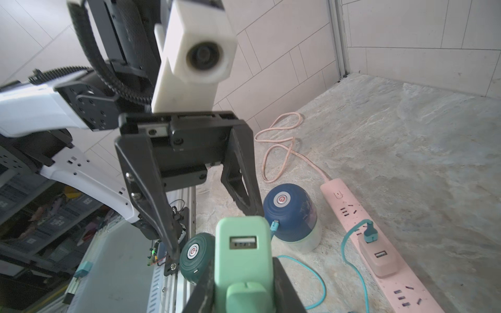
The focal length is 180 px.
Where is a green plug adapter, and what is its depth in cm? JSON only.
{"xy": [242, 258], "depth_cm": 7.3}
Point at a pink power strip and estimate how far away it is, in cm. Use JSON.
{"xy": [407, 295], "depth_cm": 21.7}
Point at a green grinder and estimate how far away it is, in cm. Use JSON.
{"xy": [199, 249], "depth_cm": 32.7}
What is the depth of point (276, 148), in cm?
59.1
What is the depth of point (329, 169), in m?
0.431
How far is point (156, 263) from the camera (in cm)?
51.7
